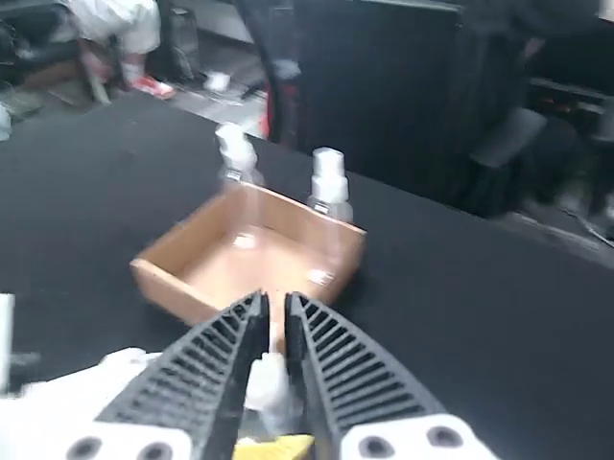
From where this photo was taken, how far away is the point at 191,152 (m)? The depth is 0.563m.
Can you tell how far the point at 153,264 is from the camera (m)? Approximately 0.391m.
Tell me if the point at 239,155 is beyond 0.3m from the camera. Yes.
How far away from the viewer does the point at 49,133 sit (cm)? Maybe 59.6cm.
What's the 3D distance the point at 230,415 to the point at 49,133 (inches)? Just about 24.6in.
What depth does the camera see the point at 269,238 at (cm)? Maybe 45.4cm.
